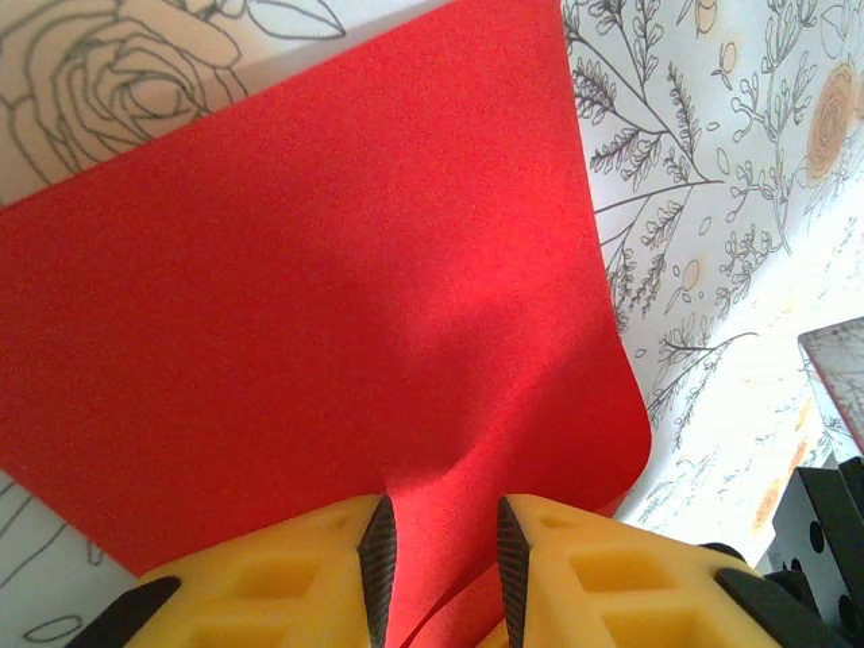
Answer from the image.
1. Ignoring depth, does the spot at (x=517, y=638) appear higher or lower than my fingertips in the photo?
lower
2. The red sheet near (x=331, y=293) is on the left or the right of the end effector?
left
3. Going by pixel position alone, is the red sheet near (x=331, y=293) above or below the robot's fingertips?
above
